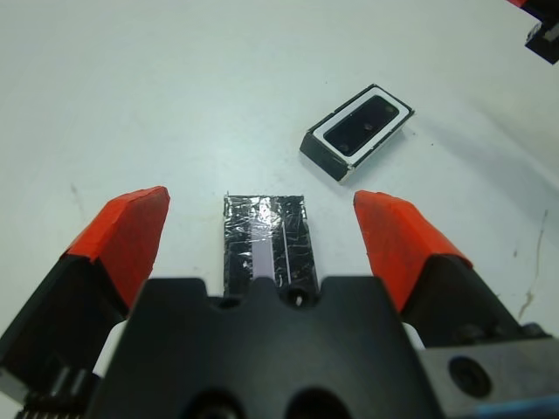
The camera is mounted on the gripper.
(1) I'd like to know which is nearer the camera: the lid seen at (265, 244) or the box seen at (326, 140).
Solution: lid
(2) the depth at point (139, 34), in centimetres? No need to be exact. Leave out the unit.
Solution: 29
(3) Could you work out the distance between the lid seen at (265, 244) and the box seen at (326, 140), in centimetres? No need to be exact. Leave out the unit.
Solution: 11
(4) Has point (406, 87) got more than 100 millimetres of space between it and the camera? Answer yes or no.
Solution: Yes
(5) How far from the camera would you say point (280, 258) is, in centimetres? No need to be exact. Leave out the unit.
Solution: 17
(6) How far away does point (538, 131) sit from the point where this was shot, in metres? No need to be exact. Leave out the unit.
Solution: 0.30
